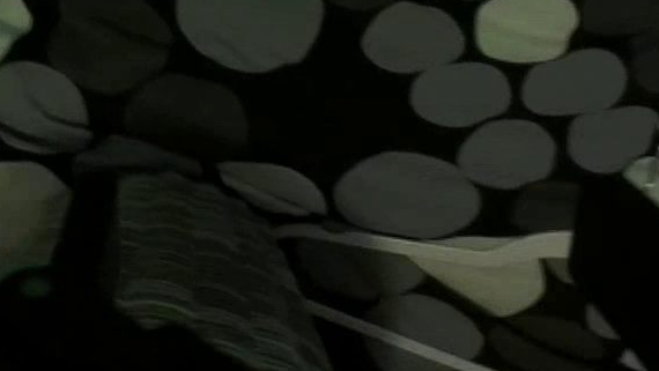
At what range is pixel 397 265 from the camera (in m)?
0.611

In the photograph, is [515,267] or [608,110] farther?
[515,267]

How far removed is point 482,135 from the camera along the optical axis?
551mm

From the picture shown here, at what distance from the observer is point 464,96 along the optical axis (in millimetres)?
533

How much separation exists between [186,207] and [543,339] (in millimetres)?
286

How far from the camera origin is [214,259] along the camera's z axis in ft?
1.500

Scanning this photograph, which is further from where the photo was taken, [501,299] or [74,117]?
[501,299]

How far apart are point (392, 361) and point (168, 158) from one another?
23.4 centimetres

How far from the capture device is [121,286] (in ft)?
1.324

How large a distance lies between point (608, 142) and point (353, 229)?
169mm

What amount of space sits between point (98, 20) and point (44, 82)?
0.189 ft

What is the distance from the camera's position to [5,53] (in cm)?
53.0

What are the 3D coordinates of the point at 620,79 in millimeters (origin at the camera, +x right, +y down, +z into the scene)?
(171, -65, 540)

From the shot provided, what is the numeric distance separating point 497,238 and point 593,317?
9.8 centimetres

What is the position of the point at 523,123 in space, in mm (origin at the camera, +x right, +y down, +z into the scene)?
(117, -40, 548)

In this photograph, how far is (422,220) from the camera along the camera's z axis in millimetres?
585

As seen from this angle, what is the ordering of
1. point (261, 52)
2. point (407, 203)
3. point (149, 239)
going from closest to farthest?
point (149, 239)
point (261, 52)
point (407, 203)

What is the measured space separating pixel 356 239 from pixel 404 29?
0.523 feet

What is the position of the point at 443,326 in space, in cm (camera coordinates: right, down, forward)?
(7.9, 10.0, 64.2)

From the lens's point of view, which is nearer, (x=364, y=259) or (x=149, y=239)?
(x=149, y=239)

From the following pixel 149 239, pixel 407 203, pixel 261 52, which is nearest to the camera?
pixel 149 239

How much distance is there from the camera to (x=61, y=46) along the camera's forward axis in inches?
20.58

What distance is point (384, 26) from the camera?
0.503 meters
